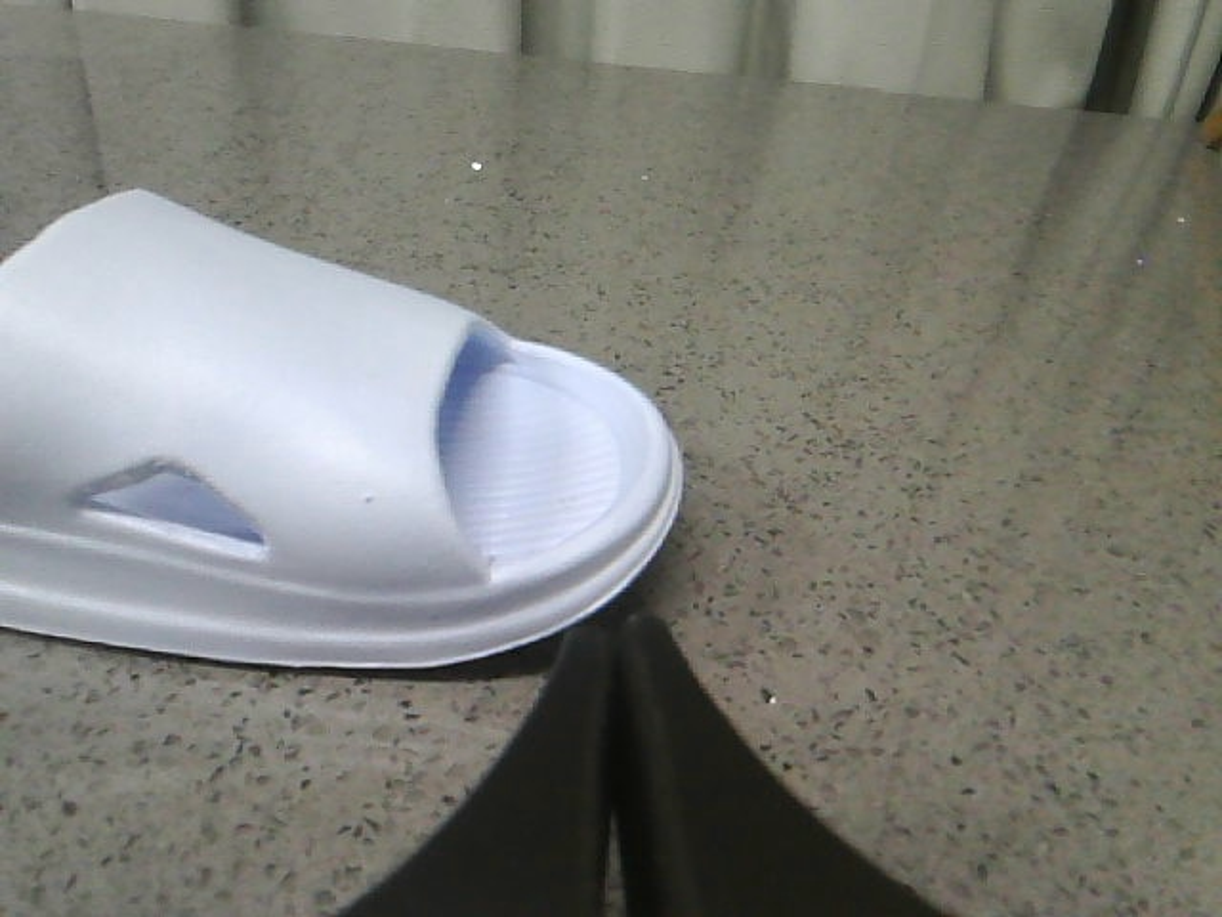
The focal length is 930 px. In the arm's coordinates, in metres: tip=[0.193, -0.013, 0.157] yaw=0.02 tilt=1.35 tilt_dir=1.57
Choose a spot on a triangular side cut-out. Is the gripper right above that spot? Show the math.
Triangular side cut-out: at (174, 505)
Where the gripper would land: (601, 904)
Offset right in the image: about -0.079 m
Offset up in the image: about 0.057 m
Image right, in the arm's axes = (cos(yaw), sin(yaw)) = (cos(0.02), sin(0.02)) = (1.000, 0.020)
Image up, in the arm's axes = (-sin(yaw), cos(yaw)) = (-0.020, 1.000)
Move = offset right * image right + offset up * image up = -0.079 * (1.000, 0.020) + 0.057 * (-0.020, 1.000) = (-0.080, 0.055) m
Goal = tip + move = (0.193, -0.013) + (-0.080, 0.055) = (0.113, 0.042) m
Length of the move = sqrt((-0.080)^2 + 0.055^2) = 0.097 m
Lined up (within 0.02 m)? 0.097 >= 0.02, so no
